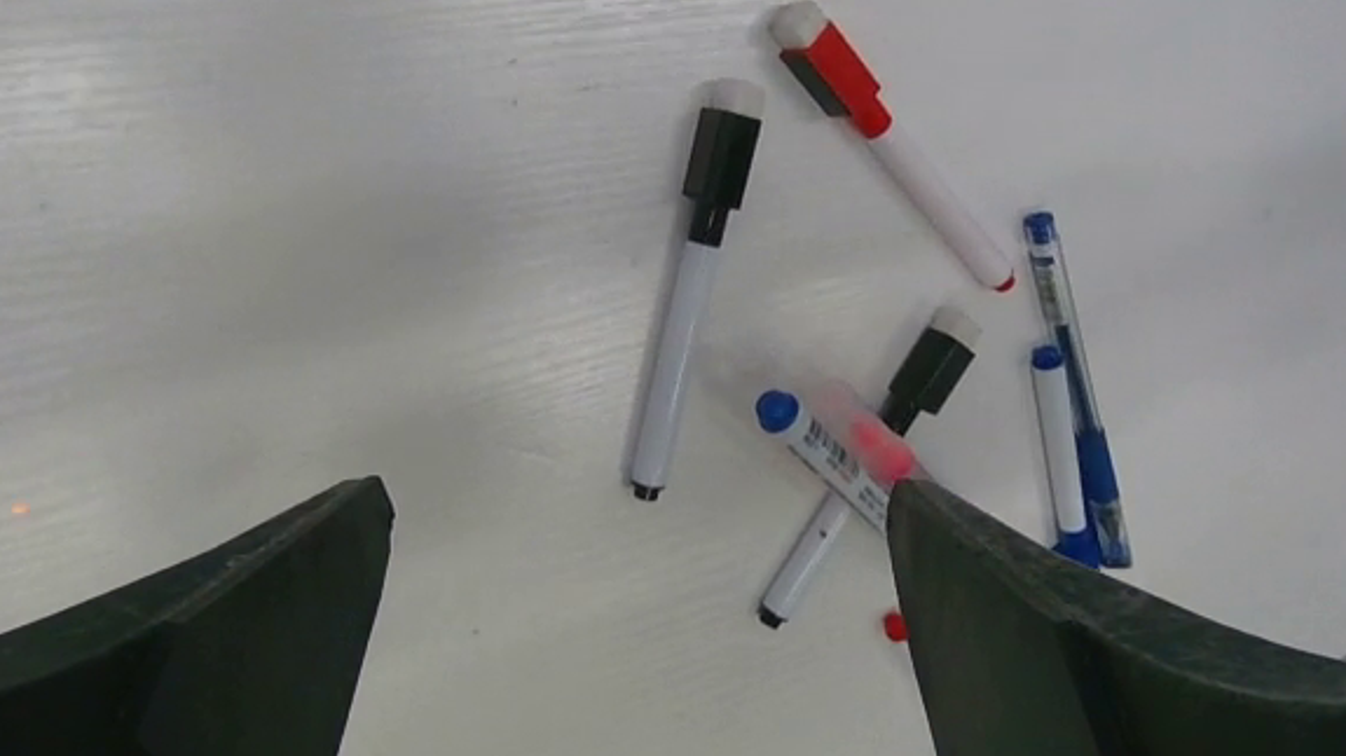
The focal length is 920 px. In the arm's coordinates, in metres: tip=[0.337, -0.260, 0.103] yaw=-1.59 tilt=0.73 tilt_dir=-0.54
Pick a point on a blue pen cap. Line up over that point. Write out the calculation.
Blue pen cap: pixel (778, 410)
Where the gripper would land: (503, 373)
Offset right in the picture ≈ 0.065 m
Offset up in the picture ≈ -0.011 m
Picture right, in the arm's axes = (cos(yaw), sin(yaw)) = (cos(-1.59), sin(-1.59)) = (-0.019, -1.000)
Picture up, in the arm's axes = (-sin(yaw), cos(yaw)) = (1.000, -0.019)
Move = offset right * picture right + offset up * picture up = 0.065 * (-0.019, -1.000) + (-0.011) * (1.000, -0.019) = (-0.012, -0.065) m
Target = tip + move = (0.337, -0.260) + (-0.012, -0.065) = (0.325, -0.325) m
Length of the move = sqrt((-0.012)^2 + (-0.065)^2) = 0.066 m
Lined up to begin with (within 0.02 m)? 0.066 >= 0.02, so no
